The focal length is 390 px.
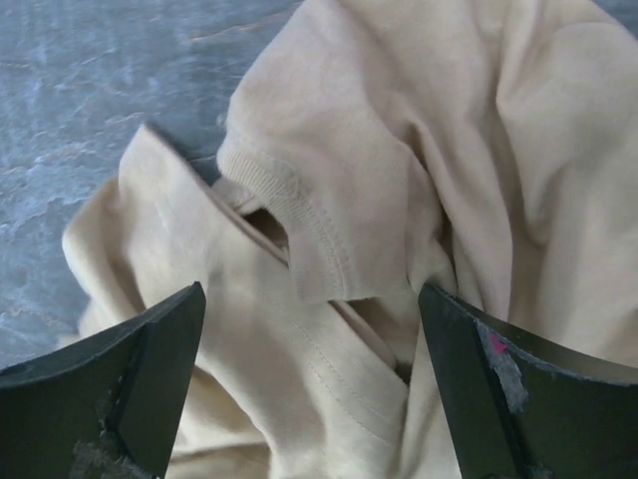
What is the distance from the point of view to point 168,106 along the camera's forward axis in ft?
0.549

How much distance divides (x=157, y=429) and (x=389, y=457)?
9.9cm

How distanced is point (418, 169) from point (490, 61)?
0.044 metres

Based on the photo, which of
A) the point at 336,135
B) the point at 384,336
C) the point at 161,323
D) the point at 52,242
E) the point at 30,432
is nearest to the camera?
the point at 30,432

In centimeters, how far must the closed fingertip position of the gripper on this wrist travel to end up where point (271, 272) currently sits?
2.0

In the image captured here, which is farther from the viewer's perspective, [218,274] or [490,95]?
[218,274]

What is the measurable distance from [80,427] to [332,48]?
5.07 inches

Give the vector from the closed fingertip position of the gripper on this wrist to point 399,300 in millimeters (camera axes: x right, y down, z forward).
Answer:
(34, 3, 5)

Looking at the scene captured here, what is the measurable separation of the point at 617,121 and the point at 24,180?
25.5 cm

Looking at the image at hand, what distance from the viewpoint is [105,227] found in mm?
175

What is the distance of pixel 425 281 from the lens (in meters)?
0.143

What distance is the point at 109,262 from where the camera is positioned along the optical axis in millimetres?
177

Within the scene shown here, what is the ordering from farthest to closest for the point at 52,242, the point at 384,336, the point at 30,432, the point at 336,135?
the point at 52,242
the point at 384,336
the point at 336,135
the point at 30,432

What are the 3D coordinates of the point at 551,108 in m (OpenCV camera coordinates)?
(0.077, -0.043, 0.127)

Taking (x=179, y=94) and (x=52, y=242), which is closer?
(x=179, y=94)

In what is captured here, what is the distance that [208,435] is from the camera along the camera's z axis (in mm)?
179

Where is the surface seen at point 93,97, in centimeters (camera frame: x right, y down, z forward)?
(-10.2, -6.5, 17.6)

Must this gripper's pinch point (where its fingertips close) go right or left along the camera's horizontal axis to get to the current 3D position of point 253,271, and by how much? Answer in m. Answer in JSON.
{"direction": "left", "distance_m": 0.024}

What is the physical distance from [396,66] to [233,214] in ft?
0.274

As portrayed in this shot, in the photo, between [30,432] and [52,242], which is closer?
[30,432]

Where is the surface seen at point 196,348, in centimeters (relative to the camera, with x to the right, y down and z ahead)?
(-4.3, 3.9, 14.0)

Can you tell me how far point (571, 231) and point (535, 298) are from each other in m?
0.028

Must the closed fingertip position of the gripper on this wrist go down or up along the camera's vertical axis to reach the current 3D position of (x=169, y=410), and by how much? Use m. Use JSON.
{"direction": "down", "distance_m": 0.029}

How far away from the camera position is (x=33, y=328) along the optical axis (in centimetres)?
21.5

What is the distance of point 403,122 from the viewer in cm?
13.7

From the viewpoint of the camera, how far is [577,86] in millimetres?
123

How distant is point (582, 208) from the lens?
0.131m
